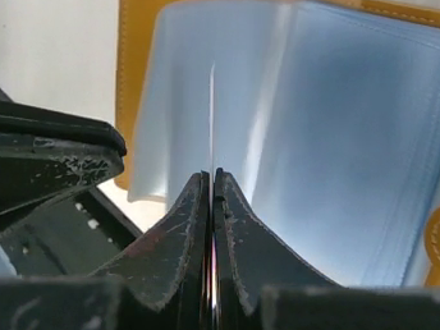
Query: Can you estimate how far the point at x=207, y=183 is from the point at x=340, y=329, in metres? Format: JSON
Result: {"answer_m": 0.102}
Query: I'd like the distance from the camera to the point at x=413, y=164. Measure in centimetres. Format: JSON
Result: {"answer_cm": 15.6}
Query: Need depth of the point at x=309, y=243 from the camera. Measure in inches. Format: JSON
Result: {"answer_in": 7.0}
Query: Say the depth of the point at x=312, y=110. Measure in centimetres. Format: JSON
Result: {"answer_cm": 16.8}
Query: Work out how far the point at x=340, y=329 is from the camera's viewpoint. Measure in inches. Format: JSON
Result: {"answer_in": 1.3}
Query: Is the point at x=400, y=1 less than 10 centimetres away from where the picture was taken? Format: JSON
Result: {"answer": false}
